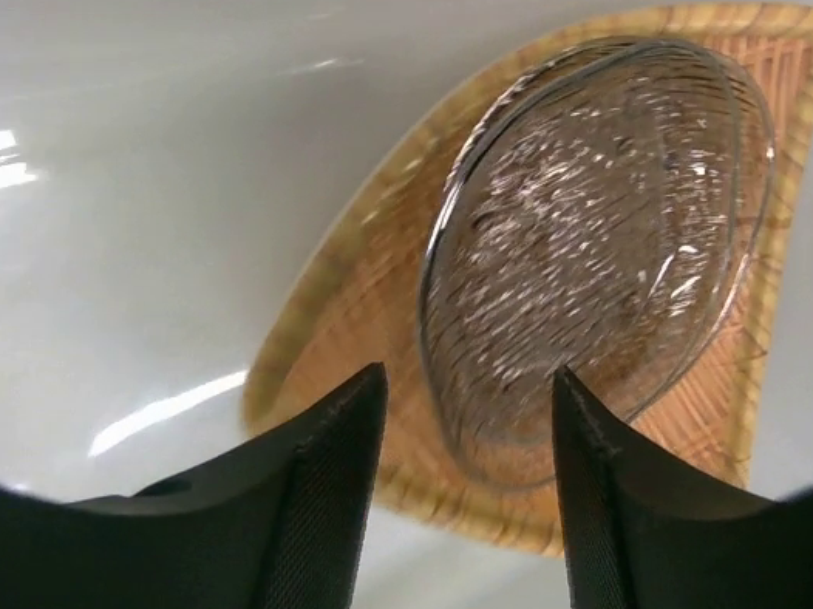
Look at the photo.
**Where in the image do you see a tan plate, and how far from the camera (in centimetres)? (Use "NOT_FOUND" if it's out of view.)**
(792, 144), 23.5 cm

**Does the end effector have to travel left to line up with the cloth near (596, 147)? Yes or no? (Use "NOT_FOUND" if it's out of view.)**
NOT_FOUND

